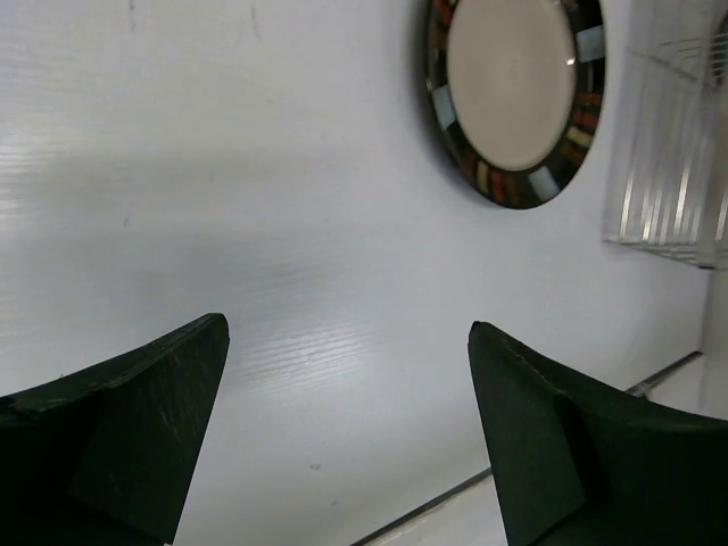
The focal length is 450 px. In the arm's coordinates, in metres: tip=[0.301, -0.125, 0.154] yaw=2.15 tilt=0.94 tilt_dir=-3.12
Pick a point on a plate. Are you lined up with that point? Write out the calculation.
Plate: at (516, 67)
Going straight down, the gripper lands at: (216, 279)
Offset right in the picture ≈ 0.245 m
Offset up in the picture ≈ 0.161 m
Picture right, in the arm's axes = (cos(yaw), sin(yaw)) = (cos(2.15), sin(2.15)) = (-0.547, 0.837)
Picture up, in the arm's axes = (-sin(yaw), cos(yaw)) = (-0.837, -0.547)
Move = offset right × picture right + offset up × picture up = 0.245 × (-0.547, 0.837) + 0.161 × (-0.837, -0.547) = (-0.269, 0.117) m
Goal = tip + move = (0.301, -0.125) + (-0.269, 0.117) = (0.032, -0.008) m
Length of the move = √((-0.269)² + 0.117²) = 0.293 m
Lined up (within 0.02 m)? 0.293 ≥ 0.02, so no
